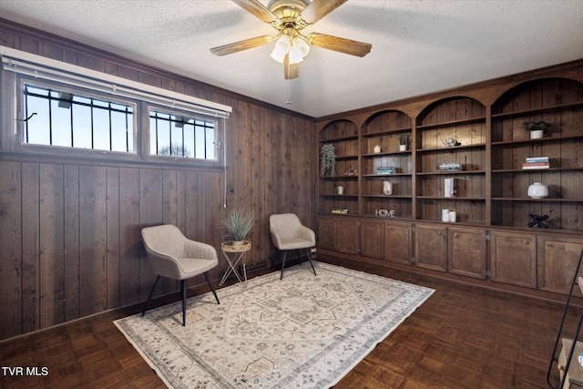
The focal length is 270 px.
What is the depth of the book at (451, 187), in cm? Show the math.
Opposite edges: (450, 177), (450, 197)
True size ≈ 27.7 cm
Apparent size = 197 - 177 = 20 px
Distance from the camera = focal length · true size / apparent size = 270 · 27.7 / 20 = 373.9 cm
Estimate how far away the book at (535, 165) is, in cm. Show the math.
Opposite edges: (522, 166), (549, 165)
True size ≈ 31.2 cm
Apparent size = √((549 - 522)² + (166 - 165)²) = 27 px
Distance from the camera = focal length · true size / apparent size = 270 · 31.2 / 27 = 312.0 cm
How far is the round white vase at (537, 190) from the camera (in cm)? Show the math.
Opposite edges: (527, 190), (548, 190)
True size ≈ 24.2 cm
Apparent size = 548 - 527 = 21 px
Distance from the camera = focal length · true size / apparent size = 270 · 24.2 / 21 = 311.1 cm
